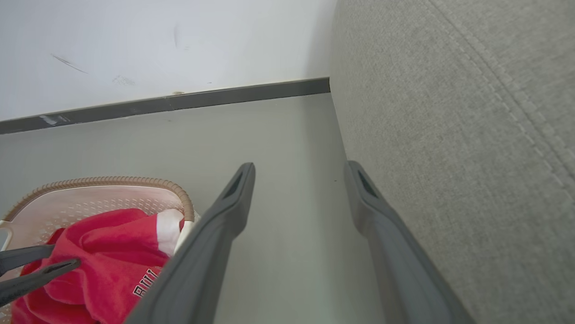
Work out how far the seat at (451, 112) is from the camera's viewpoint. Measure in centimeters. Round it. Digits only.
12
quick q: the basket at (110, 182) farther from cam than the dark baseboard at (178, 100)?
no
Is the spot at pixel (326, 216) farther from the camera than the spot at pixel (375, 174)?
yes
Which is nearer to the camera, would you say: the spot at pixel (531, 209) or the spot at pixel (322, 116)?
spot at pixel (531, 209)
Between the spot at pixel (430, 166) and the spot at pixel (59, 185), which is further from where the shot was taken?
spot at pixel (59, 185)
Could you estimate how far the spot at pixel (67, 146) is from the camera, in centimeters? Round it. Digits only.
54
